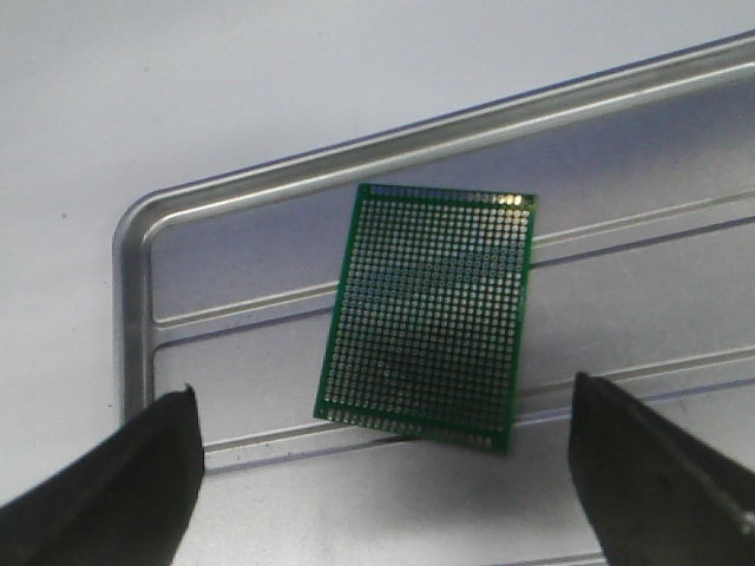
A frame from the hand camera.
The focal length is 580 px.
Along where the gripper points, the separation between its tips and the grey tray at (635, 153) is 9.0 cm.
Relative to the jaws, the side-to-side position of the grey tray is 7.9 cm to the right.
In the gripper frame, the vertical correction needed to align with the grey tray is 4.0 cm up.
